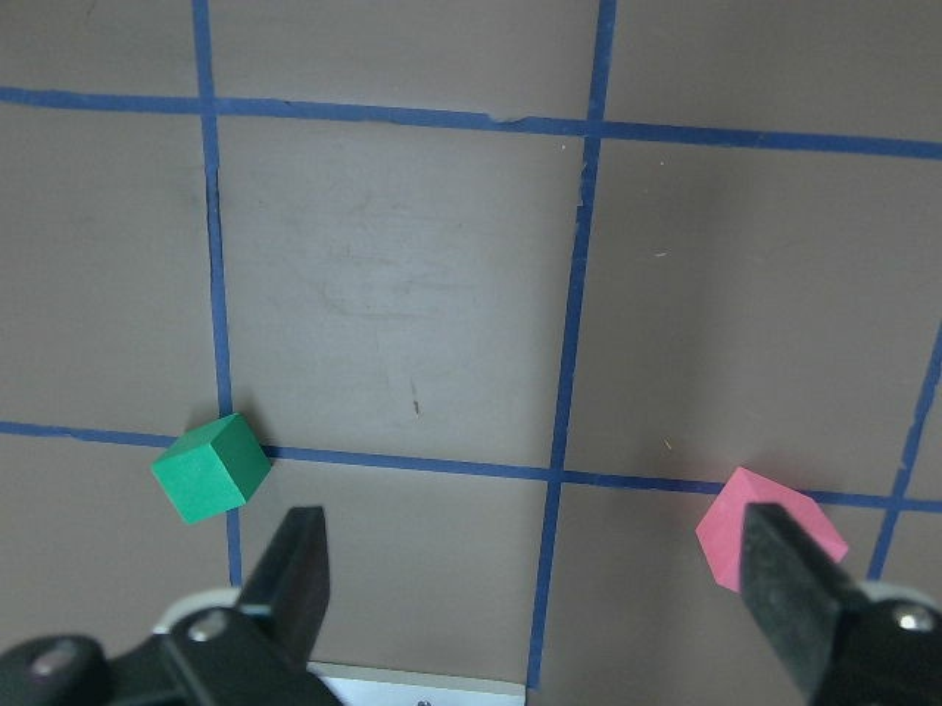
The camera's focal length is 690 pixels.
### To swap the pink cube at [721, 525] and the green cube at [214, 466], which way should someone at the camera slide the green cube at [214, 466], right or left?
Right

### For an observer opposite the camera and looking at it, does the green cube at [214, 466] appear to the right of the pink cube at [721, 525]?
Yes

